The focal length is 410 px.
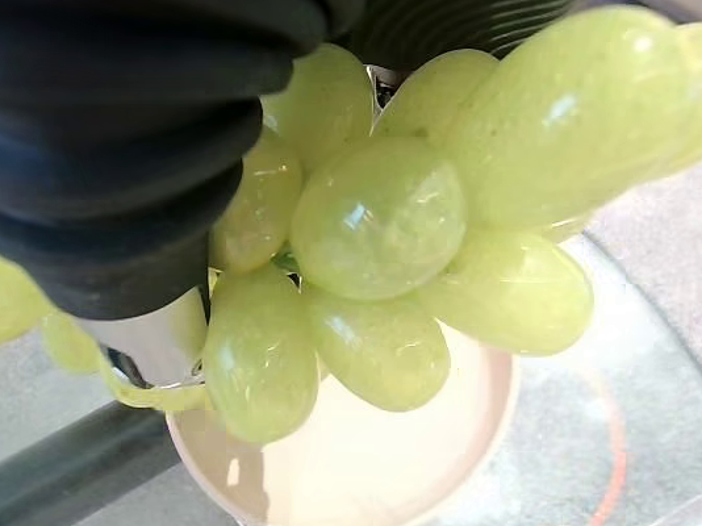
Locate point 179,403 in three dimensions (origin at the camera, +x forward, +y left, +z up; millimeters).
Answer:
(96, 40, -32)

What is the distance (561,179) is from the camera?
68mm

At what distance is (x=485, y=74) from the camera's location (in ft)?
0.248

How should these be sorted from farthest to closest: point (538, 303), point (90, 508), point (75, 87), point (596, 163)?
point (90, 508)
point (538, 303)
point (596, 163)
point (75, 87)

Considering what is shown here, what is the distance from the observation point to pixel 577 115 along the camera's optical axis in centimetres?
6.1

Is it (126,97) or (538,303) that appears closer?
(126,97)

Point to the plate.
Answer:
(347,472)

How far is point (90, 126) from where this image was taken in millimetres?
45

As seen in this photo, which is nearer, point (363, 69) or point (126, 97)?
point (126, 97)

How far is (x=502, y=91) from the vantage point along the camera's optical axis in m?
0.069

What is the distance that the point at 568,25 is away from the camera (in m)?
0.064

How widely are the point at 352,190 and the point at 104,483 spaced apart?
0.199 metres

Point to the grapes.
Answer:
(388,222)

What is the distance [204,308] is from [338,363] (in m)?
0.029

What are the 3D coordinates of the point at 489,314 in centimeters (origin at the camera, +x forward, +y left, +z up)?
(8.6, -2.9, -1.1)

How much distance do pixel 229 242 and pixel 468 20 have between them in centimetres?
6.1

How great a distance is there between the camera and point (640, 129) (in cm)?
5.9

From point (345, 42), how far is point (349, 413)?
11.5cm

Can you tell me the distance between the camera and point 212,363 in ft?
0.270
